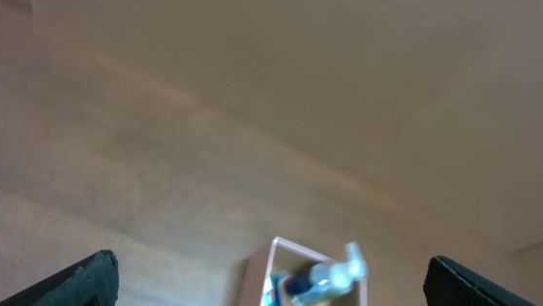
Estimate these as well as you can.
<question>If I'm looking through this camera, how far away is the spot at (55, 134)?</question>
<answer>Approximately 54.7 cm.</answer>
<question>What depth does the camera see the spot at (126, 19) at?</question>
<answer>62.8 cm, roughly.</answer>
<question>i need the depth for the spot at (364, 255)</question>
<answer>I'd estimate 72.5 cm.</answer>
<question>From where the camera stands, is the spot at (129, 112) or the spot at (495, 192) closer?</question>
<answer>The spot at (129, 112) is nearer the lens.</answer>
<question>At what distance from the camera does the spot at (152, 33) appear?</question>
<answer>Roughly 64.0 cm from the viewpoint.</answer>
<question>Along the viewing direction, how far away is the spot at (361, 251)?</question>
<answer>Its depth is about 72.8 cm.</answer>
